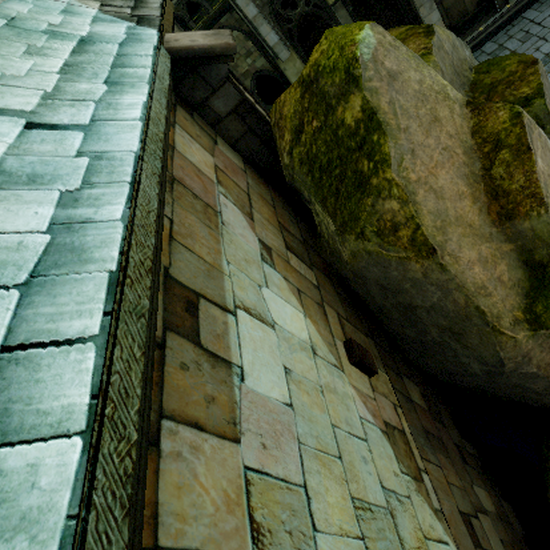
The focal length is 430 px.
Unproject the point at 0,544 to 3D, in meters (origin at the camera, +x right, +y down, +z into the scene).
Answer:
(-0.78, 0.78, 1.29)

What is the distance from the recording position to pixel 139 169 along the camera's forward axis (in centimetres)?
315

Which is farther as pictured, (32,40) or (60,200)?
(32,40)

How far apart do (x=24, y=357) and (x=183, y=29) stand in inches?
811

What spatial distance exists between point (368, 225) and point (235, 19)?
17.8 metres

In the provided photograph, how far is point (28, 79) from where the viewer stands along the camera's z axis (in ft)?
13.0

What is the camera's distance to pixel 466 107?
4.86m

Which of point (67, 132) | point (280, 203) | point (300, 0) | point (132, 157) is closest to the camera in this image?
point (132, 157)

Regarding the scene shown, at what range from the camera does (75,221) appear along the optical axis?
2.51m

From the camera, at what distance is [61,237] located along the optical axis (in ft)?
7.86

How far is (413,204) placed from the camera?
427cm

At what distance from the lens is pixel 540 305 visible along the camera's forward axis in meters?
4.32

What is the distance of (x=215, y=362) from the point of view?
3036 mm

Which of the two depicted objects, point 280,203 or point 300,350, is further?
point 280,203

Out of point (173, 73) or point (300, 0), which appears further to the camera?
point (300, 0)

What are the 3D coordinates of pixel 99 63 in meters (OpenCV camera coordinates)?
(-1.70, -2.08, 4.49)

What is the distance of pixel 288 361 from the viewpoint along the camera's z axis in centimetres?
389

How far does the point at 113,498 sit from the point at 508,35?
23.8 metres

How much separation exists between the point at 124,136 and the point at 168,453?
229cm

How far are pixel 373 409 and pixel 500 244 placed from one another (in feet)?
7.70

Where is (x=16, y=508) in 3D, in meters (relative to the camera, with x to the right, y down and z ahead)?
(-0.78, 0.72, 1.37)

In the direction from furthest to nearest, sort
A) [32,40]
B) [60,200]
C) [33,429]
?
[32,40] > [60,200] > [33,429]

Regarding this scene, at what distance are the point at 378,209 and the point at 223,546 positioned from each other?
3408 mm
